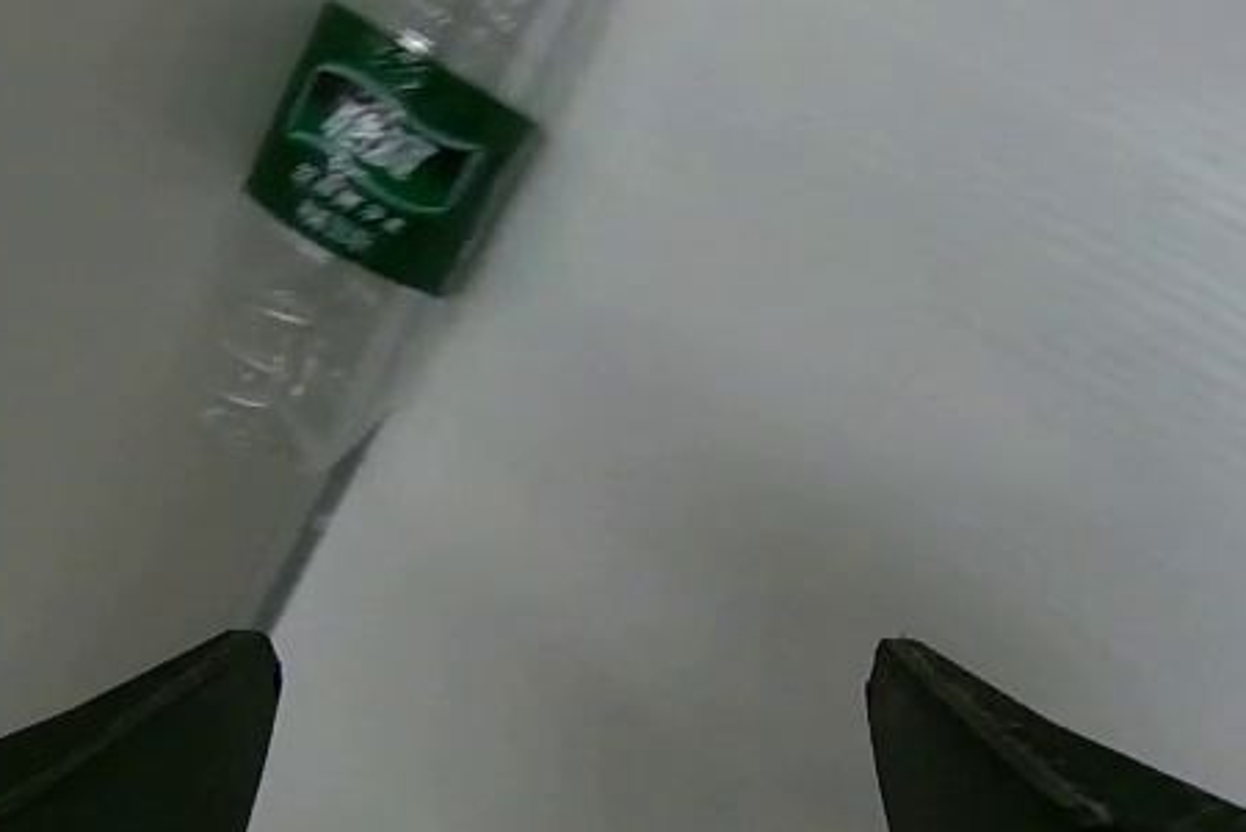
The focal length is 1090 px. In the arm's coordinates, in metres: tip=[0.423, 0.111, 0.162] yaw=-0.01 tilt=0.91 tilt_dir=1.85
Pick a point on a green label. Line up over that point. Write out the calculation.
Green label: at (368, 161)
Spot straight below the gripper: (783, 591)
Offset right in the image ≈ -0.096 m
Offset up in the image ≈ 0.108 m
Image right, in the arm's axes = (cos(yaw), sin(yaw)) = (cos(-0.01), sin(-0.01)) = (1.000, -0.010)
Image up, in the arm's axes = (-sin(yaw), cos(yaw)) = (0.010, 1.000)
Move = offset right × image right + offset up × image up = -0.096 × (1.000, -0.010) + 0.108 × (0.010, 1.000) = (-0.095, 0.109) m
Target = tip + move = (0.423, 0.111) + (-0.095, 0.109) = (0.328, 0.220) m
Length of the move = √((-0.095)² + 0.109²) = 0.145 m
Lined up before the move (within 0.02 m)? 0.145 ≥ 0.02, so no
